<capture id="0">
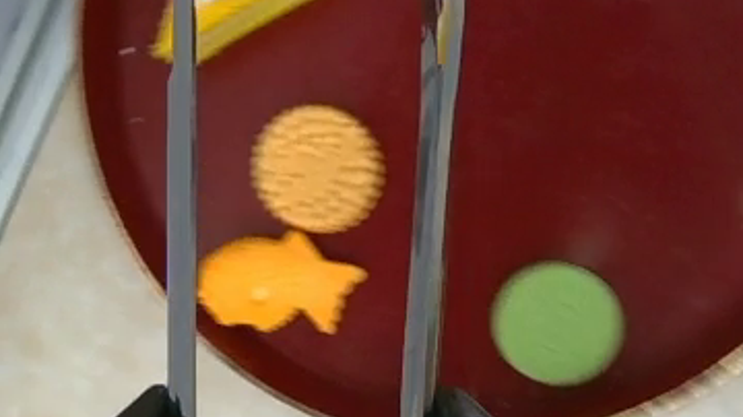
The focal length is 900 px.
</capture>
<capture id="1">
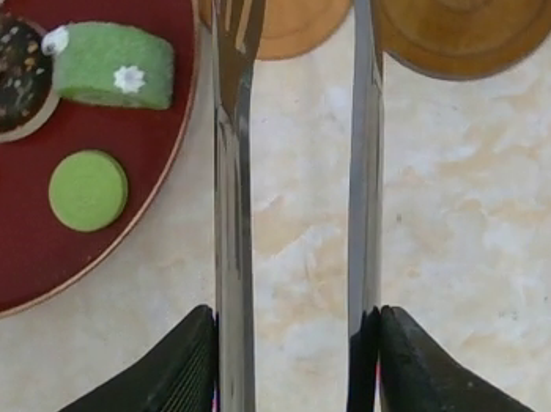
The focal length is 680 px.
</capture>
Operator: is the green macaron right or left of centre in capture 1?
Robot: left
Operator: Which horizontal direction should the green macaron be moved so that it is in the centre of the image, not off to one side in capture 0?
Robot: left
